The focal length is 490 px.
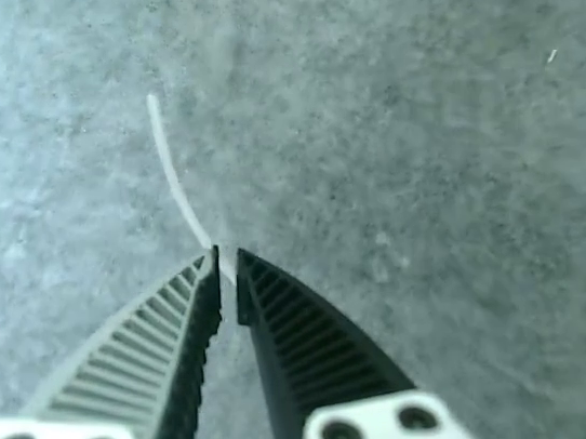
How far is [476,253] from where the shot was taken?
163 millimetres

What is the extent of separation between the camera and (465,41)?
156 mm

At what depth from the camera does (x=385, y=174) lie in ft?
0.52

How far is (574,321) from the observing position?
6.56 inches

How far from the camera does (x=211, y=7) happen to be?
6.03 inches

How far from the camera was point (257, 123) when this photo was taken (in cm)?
15.7

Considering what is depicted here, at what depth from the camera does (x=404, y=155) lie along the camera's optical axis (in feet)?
0.52

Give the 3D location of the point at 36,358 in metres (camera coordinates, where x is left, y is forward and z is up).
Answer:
(0.087, 0.164, -0.047)

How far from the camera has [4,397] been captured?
0.541 feet

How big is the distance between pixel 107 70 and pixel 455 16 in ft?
0.37

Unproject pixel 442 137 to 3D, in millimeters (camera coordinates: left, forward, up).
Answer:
(-48, 159, 26)

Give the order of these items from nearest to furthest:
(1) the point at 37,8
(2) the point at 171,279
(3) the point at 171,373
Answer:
(3) the point at 171,373
(2) the point at 171,279
(1) the point at 37,8

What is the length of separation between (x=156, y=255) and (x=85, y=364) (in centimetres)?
7.3

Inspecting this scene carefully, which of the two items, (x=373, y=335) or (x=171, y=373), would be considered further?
(x=373, y=335)

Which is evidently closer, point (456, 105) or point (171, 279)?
point (171, 279)

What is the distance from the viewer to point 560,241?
0.536 ft

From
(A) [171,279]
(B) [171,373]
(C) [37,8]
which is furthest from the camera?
(C) [37,8]

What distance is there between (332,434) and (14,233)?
0.435 feet

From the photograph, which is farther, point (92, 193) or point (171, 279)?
point (92, 193)

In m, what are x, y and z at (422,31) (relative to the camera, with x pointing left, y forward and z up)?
(-0.041, 0.155, 0.059)

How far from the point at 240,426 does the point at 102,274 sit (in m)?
0.07

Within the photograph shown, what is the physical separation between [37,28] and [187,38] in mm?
48
